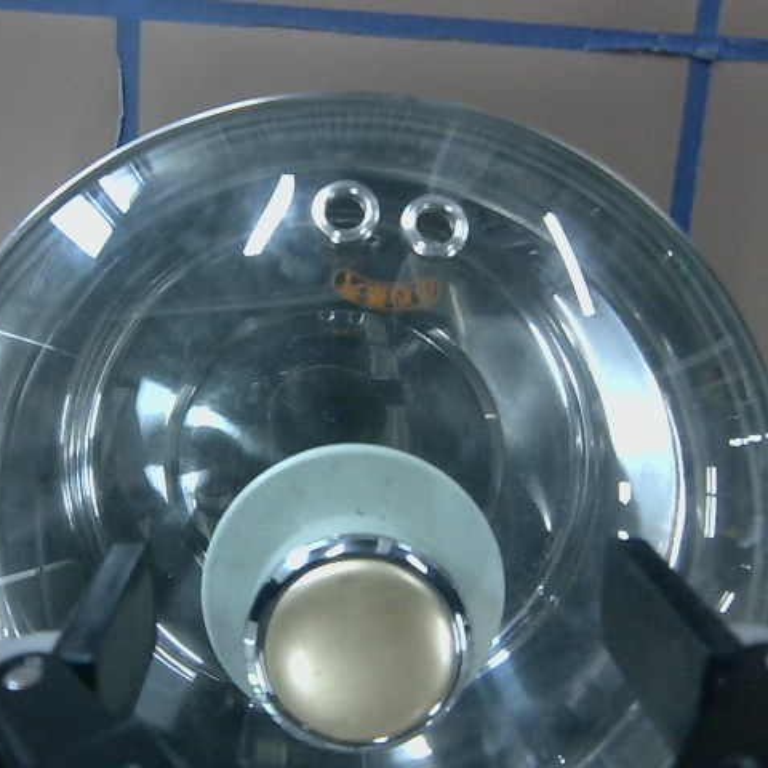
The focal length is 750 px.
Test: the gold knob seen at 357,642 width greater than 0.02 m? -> Yes
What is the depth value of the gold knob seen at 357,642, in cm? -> 14.1 cm
